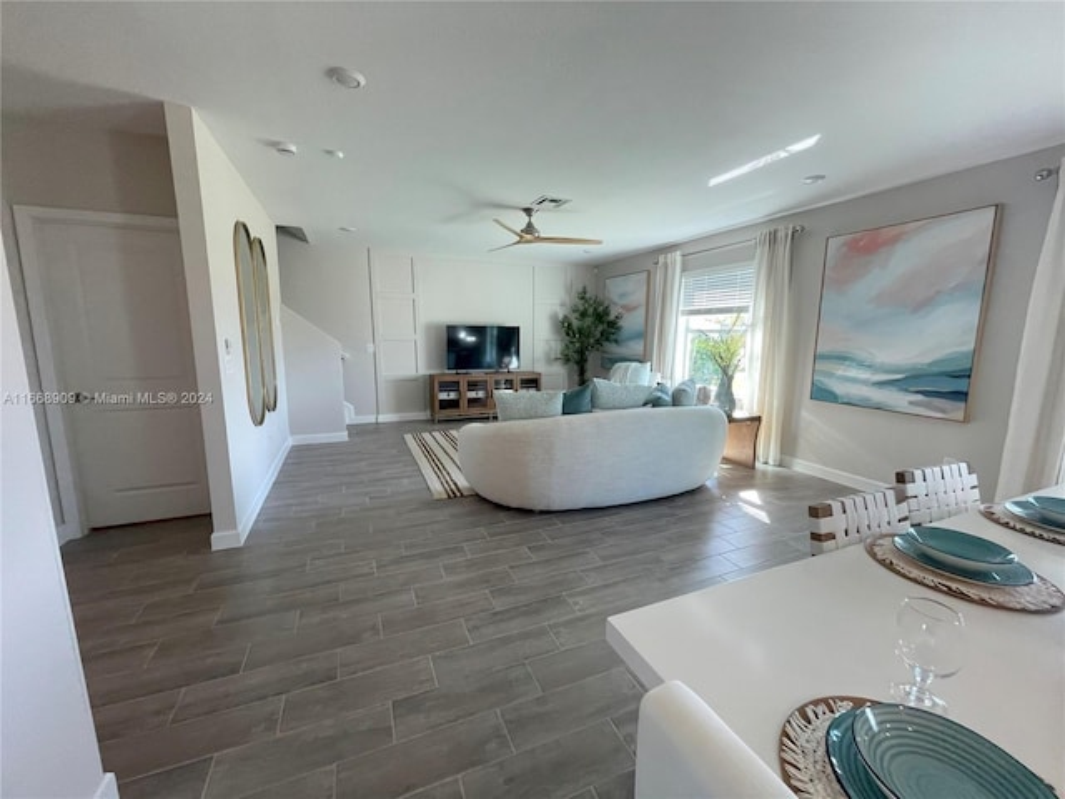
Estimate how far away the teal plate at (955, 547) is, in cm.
115.7
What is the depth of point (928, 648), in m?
0.74
